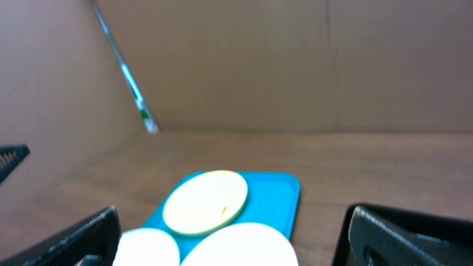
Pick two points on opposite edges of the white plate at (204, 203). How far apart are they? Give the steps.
Actual size ≈ 18.5 cm
Edge pixels: (164, 222), (246, 183)
Size in the image = √((246 − 164)² + (222 − 183)²) = 91 px
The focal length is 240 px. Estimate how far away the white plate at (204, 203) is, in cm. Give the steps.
Distance = focal length × actual size / size in the image = 240 × 18.5 / 91 = 48.8 cm
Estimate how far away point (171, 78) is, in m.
0.88
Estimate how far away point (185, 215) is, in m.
0.51
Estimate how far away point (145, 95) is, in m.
1.01
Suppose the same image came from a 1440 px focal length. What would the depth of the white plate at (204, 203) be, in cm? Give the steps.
Distance = focal length × actual size / size in the image = 1440 × 18.5 / 91 = 292.7 cm
